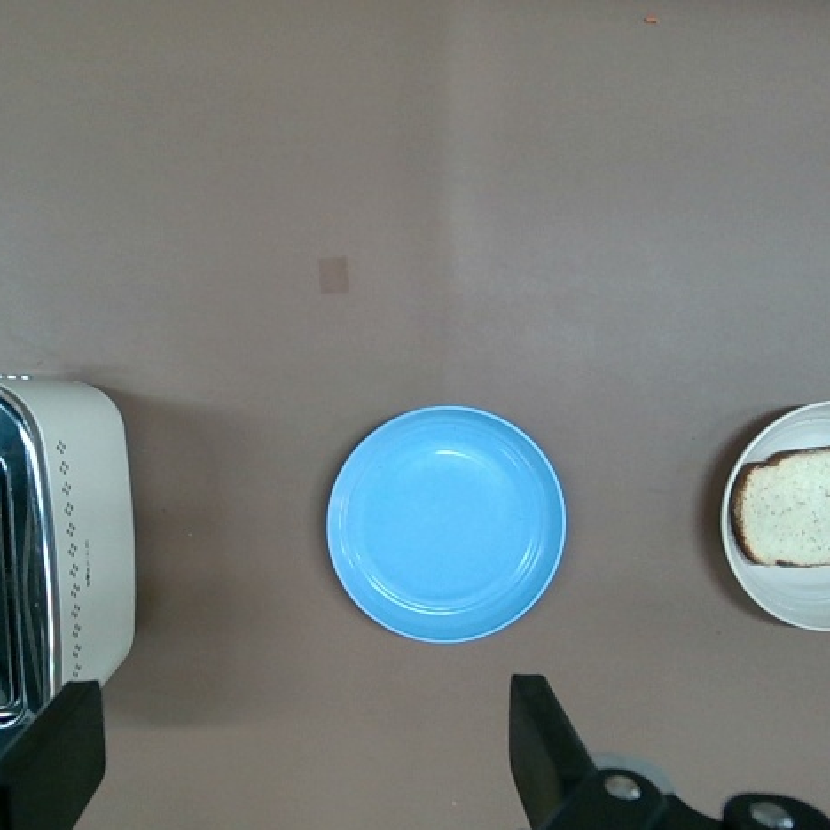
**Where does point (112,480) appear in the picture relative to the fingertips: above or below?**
Above

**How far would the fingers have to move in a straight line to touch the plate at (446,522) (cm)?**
42.8 centimeters

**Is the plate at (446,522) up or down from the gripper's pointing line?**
Down

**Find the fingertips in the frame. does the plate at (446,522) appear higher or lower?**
Higher

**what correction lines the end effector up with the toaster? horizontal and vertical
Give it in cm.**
Left 19.6 centimeters and up 2.1 centimeters

